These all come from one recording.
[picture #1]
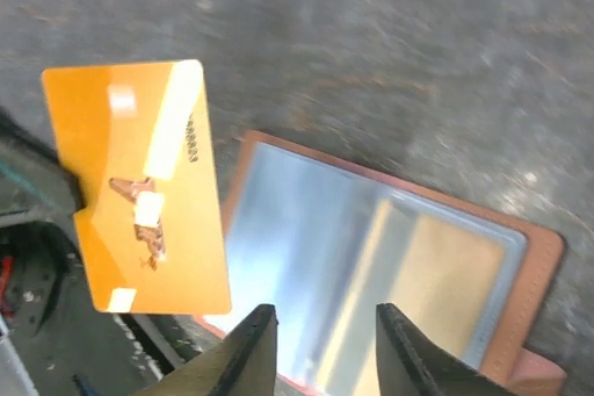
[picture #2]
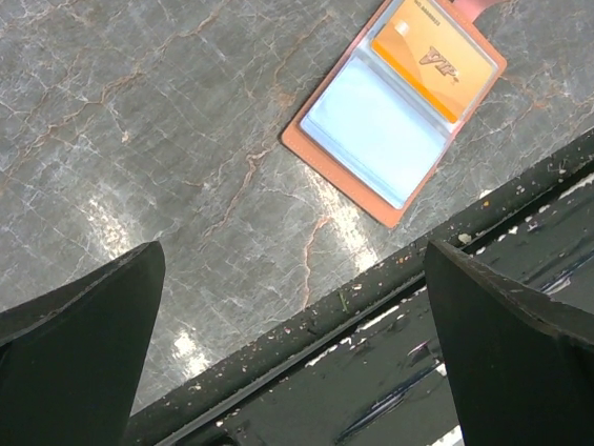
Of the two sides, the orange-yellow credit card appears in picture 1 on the left.
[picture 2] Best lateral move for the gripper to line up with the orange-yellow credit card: right.
